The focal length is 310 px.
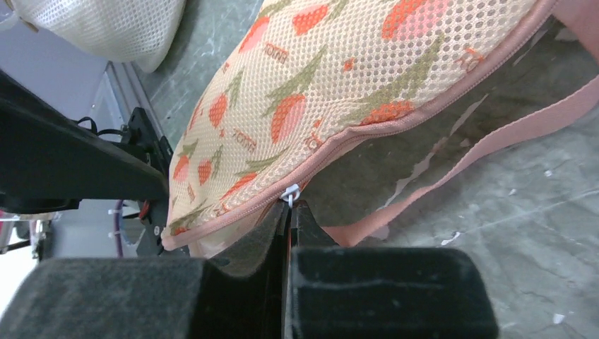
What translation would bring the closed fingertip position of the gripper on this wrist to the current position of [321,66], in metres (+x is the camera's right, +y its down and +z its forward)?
(0.014, -0.070, 0.005)

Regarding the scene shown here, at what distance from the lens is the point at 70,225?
570 mm

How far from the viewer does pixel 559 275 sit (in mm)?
123

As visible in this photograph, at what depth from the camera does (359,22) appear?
5.69 inches

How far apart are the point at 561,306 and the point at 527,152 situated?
6.4 cm

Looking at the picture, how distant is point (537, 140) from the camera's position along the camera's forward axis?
0.132 metres

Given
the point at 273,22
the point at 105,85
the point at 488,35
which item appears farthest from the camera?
the point at 105,85

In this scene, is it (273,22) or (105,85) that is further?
(105,85)

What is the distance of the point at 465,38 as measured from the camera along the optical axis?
0.378 ft

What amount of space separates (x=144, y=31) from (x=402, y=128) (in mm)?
326

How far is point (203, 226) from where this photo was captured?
0.158 meters

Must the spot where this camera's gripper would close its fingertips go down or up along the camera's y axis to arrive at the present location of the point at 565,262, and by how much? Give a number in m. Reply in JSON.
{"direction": "down", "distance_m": 0.019}

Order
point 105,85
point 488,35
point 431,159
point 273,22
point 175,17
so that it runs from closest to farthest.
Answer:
point 488,35 → point 431,159 → point 273,22 → point 175,17 → point 105,85

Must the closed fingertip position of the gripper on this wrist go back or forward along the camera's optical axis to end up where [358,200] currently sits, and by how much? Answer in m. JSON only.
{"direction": "forward", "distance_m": 0.037}

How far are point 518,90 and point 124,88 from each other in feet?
1.664

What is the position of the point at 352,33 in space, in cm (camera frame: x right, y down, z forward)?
(2.2, -6.4, 14.6)

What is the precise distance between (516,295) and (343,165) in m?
0.109

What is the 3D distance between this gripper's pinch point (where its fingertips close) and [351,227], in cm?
5.3

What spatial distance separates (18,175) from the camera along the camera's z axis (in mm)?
127

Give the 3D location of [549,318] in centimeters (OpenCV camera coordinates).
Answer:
(9.9, 6.1, 12.3)

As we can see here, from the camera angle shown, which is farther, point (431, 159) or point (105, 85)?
point (105, 85)

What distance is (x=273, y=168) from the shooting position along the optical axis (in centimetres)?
14.6

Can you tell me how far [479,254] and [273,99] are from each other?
12.9 cm

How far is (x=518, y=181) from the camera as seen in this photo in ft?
0.443

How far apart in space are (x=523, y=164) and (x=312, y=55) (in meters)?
0.112

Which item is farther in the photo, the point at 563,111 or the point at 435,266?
the point at 563,111

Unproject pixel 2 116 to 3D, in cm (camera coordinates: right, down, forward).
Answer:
(-10.7, -1.8, 10.8)
